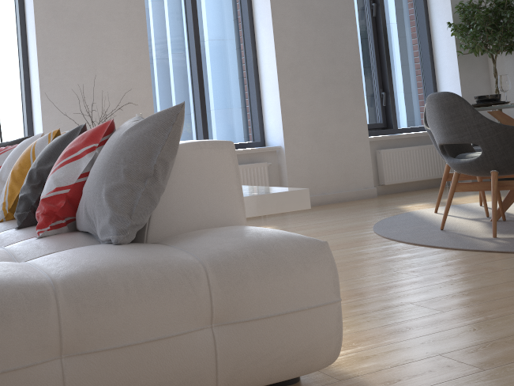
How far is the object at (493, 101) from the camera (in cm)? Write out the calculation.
Endpoints: (472, 105), (507, 101)
Real size ≈ 22.7 cm
Size in pixels = √((507 − 472)² + (105 − 101)²) = 35 px
Focal length ≈ 700 px
Distance = focal length × real size ÷ size in pixels = 700 × 22.7 ÷ 35 = 454.0 cm
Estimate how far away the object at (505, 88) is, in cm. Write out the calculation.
Endpoints: (504, 74), (506, 103)
Real size ≈ 20.3 cm
Size in pixels = √((506 − 504)² + (103 − 74)²) = 29 px
Distance = focal length × real size ÷ size in pixels = 700 × 20.3 ÷ 29 = 490.0 cm
